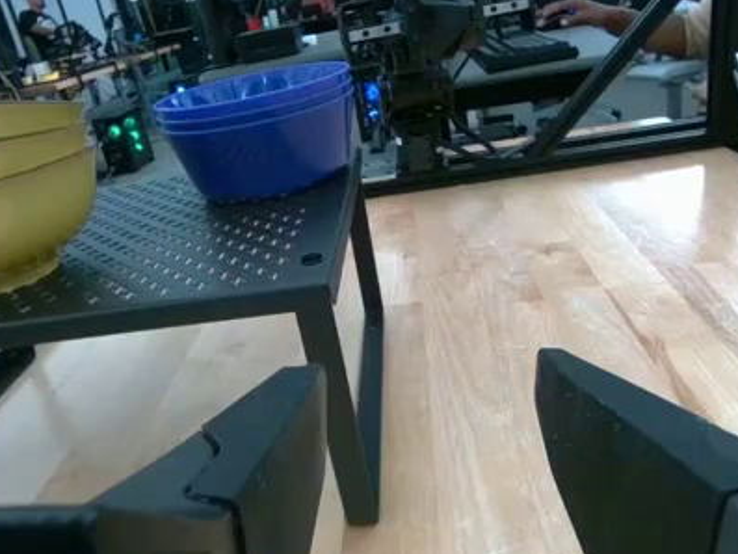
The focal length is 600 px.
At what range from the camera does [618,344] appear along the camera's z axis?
0.389 meters

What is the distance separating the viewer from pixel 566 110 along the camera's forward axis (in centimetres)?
70.9

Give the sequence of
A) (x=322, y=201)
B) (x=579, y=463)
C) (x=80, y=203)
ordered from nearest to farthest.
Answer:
(x=579, y=463) < (x=80, y=203) < (x=322, y=201)

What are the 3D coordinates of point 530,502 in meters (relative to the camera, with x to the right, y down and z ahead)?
(0.077, 0.108, 0.289)

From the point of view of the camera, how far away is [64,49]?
11.586 ft

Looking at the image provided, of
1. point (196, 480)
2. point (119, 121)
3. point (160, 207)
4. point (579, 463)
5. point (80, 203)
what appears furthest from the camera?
point (119, 121)

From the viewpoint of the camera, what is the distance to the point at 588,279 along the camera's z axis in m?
0.469

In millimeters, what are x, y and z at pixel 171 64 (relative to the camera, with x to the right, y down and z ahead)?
(-1349, -1458, 4079)

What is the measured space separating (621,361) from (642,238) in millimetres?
183

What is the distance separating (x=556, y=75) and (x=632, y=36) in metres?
0.260

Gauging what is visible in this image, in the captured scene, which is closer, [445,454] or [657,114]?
[445,454]

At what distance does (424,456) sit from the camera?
0.329 m

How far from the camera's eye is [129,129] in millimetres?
3398

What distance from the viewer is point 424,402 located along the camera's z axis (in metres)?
0.370

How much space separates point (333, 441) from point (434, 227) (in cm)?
37.7

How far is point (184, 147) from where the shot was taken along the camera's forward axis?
1.087ft

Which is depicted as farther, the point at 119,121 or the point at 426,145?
the point at 119,121

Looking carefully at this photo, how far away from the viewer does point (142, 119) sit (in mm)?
3531

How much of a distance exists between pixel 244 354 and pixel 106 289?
20.5 centimetres

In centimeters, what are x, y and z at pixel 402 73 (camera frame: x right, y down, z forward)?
(3.6, -21.8, 64.0)

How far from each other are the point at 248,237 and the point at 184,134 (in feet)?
0.255

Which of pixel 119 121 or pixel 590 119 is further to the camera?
pixel 119 121

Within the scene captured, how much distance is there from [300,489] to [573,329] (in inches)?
14.25
